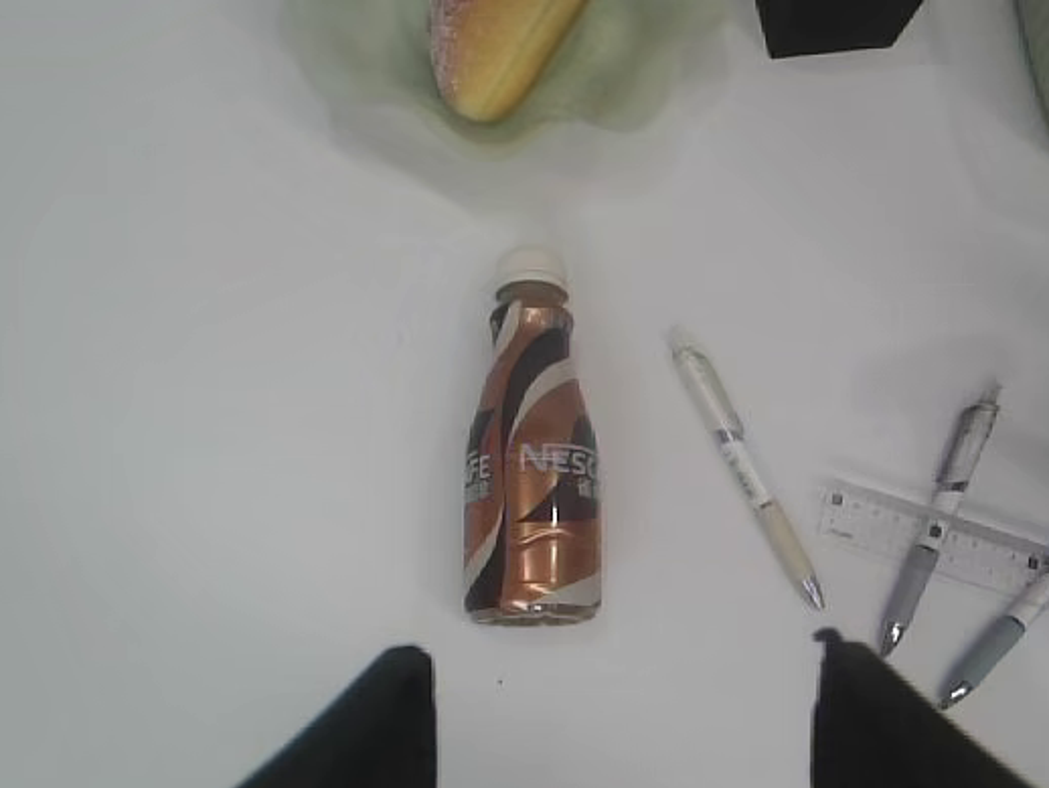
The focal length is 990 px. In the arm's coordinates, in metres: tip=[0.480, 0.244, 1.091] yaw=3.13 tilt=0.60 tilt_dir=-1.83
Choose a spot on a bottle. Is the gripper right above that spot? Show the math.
Bottle: at (533, 541)
Spot straight below the gripper: (487, 681)
Offset right in the image: about 0.012 m
Offset up in the image: about 0.054 m
Image right, in the arm's axes = (cos(yaw), sin(yaw)) = (cos(3.13), sin(3.13)) = (-1.000, 0.012)
Image up, in the arm's axes = (-sin(yaw), cos(yaw)) = (-0.012, -1.000)
Move = offset right * image right + offset up * image up = 0.012 * (-1.000, 0.012) + 0.054 * (-0.012, -1.000) = (-0.013, -0.054) m
Goal = tip + move = (0.480, 0.244) + (-0.013, -0.054) = (0.467, 0.190) m
Length of the move = sqrt((-0.013)^2 + (-0.054)^2) = 0.056 m
Lined up (within 0.02 m)? 0.056 >= 0.02, so no
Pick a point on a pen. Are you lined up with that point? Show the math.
Pen: at (695, 369)
Spot straight below the gripper: (487, 681)
Offset right in the image: about 0.092 m
Offset up in the image: about 0.145 m
Image right, in the arm's axes = (cos(yaw), sin(yaw)) = (cos(3.13), sin(3.13)) = (-1.000, 0.012)
Image up, in the arm's axes = (-sin(yaw), cos(yaw)) = (-0.012, -1.000)
Move = offset right * image right + offset up * image up = 0.092 * (-1.000, 0.012) + 0.145 * (-0.012, -1.000) = (-0.094, -0.144) m
Goal = tip + move = (0.480, 0.244) + (-0.094, -0.144) = (0.386, 0.100) m
Length of the move = sqrt((-0.094)^2 + (-0.144)^2) = 0.172 m
Lined up (within 0.02 m)? 0.172 >= 0.02, so no
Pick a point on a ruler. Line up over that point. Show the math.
Ruler: at (871, 521)
Spot straight below the gripper: (487, 681)
Offset right in the image: about 0.180 m
Offset up in the image: about 0.077 m
Image right, in the arm's axes = (cos(yaw), sin(yaw)) = (cos(3.13), sin(3.13)) = (-1.000, 0.012)
Image up, in the arm's axes = (-sin(yaw), cos(yaw)) = (-0.012, -1.000)
Move = offset right * image right + offset up * image up = 0.180 * (-1.000, 0.012) + 0.077 * (-0.012, -1.000) = (-0.181, -0.075) m
Goal = tip + move = (0.480, 0.244) + (-0.181, -0.075) = (0.299, 0.169) m
Length of the move = sqrt((-0.181)^2 + (-0.075)^2) = 0.196 m
Lined up before moving (within 0.02 m)? 0.196 >= 0.02, so no
